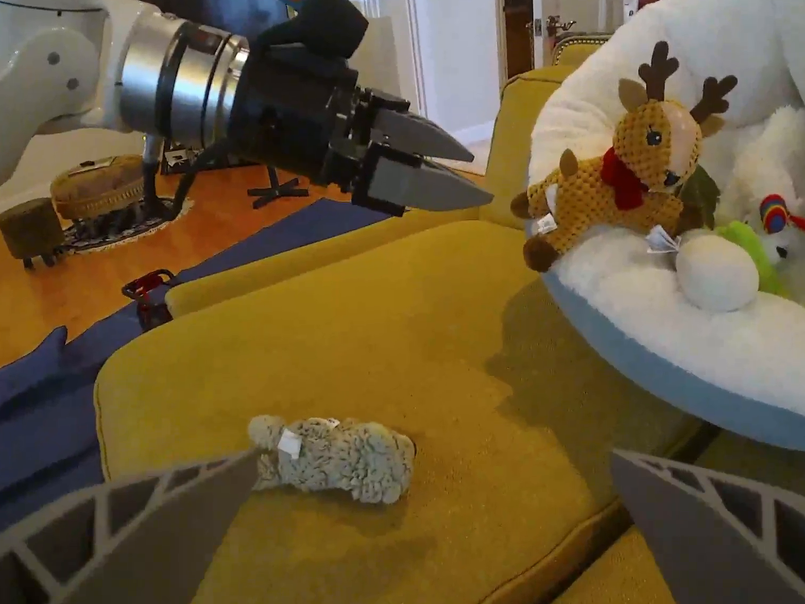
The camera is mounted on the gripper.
> From the camera, how far is the white llama at (782, 237)?
About 428 mm
> Is the breadth of the grey toy at (335, 460) smaller than 30 mm? Answer yes or no.
No
> Checking: how far is the grey toy at (335, 460) from my camera right now?
About 372 mm
> The grey toy at (335, 460) and the white llama at (782, 237): distance?
About 422 mm
